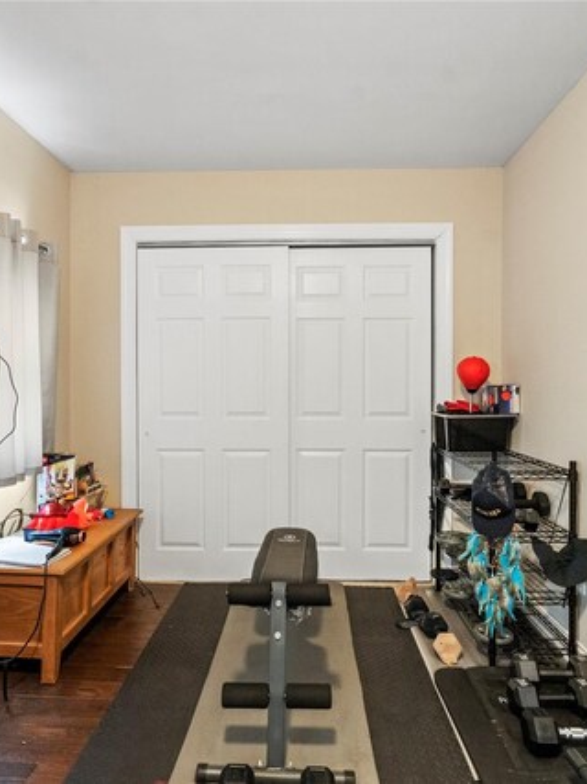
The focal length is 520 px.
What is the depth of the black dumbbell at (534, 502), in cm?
253.7
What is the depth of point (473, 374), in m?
3.000
